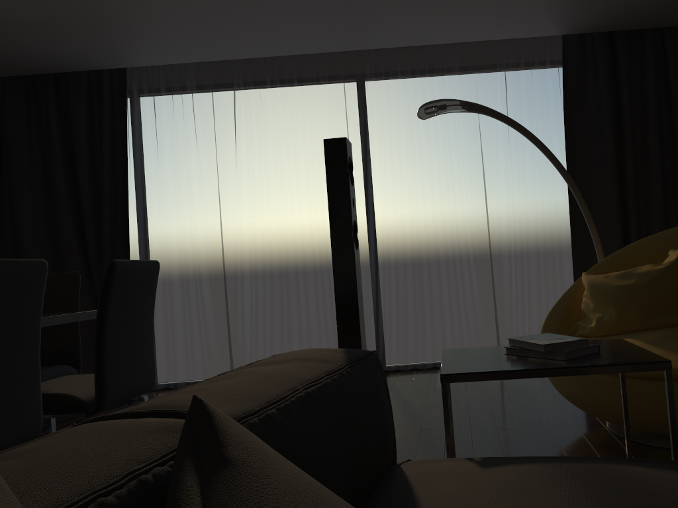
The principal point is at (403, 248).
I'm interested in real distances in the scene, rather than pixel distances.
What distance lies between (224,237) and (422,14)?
92.7 inches

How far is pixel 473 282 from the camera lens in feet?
15.7

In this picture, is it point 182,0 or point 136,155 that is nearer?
point 182,0

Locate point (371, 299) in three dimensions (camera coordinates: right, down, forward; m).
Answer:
(-0.26, 0.42, 4.80)

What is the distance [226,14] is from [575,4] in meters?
2.26

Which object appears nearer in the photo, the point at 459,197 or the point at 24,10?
the point at 24,10

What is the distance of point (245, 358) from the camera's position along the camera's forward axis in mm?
4740

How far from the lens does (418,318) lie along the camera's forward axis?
478 centimetres

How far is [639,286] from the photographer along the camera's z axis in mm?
2918

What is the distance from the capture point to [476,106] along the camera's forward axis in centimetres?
333

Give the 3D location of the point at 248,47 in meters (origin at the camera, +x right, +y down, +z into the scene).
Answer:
(-1.10, -1.43, 4.15)

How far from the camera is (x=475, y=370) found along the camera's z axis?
61.7 inches

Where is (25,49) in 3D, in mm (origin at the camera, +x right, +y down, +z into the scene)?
(-2530, -1335, 3904)

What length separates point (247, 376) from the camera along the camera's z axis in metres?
1.09

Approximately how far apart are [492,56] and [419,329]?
7.72 feet

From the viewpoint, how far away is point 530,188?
4.82 metres

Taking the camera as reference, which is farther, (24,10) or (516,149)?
(516,149)

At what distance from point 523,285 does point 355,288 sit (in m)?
3.21

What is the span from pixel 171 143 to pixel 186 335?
1.60m

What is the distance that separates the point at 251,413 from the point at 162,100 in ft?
14.9

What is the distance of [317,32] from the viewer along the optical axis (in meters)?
3.99
